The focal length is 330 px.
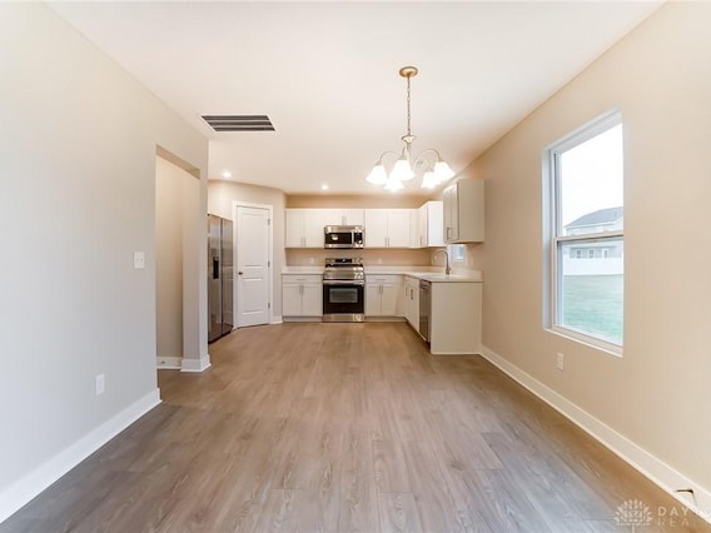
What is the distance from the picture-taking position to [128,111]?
2.25 meters

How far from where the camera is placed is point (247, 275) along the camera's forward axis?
555 cm

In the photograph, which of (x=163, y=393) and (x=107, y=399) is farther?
(x=163, y=393)

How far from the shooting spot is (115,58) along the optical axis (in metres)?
2.07

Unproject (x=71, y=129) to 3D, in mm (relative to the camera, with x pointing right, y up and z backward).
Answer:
(-1576, 762, -1800)

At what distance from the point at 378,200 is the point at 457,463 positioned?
5.29 m

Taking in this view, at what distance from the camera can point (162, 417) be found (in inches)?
92.5

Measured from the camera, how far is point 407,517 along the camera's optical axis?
1.43 metres

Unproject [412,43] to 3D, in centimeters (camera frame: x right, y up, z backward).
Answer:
(33, 131, -192)

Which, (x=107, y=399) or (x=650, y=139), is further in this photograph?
(x=107, y=399)

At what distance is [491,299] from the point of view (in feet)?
12.2

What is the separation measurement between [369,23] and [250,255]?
4439 millimetres

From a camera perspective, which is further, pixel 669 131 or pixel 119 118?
pixel 119 118

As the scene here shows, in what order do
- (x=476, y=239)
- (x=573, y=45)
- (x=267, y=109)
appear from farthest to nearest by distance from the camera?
1. (x=476, y=239)
2. (x=267, y=109)
3. (x=573, y=45)

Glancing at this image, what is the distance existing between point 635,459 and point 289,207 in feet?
19.3

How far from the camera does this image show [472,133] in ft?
10.8

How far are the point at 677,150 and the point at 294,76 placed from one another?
222 centimetres

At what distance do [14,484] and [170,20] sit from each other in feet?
7.83

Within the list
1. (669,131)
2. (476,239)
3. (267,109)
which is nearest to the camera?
(669,131)

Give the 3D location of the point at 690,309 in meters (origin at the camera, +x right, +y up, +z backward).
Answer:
(1.56, -0.20, -1.54)

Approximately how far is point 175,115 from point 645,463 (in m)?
4.02

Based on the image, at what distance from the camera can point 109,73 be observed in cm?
207

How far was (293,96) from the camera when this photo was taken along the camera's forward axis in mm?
2540
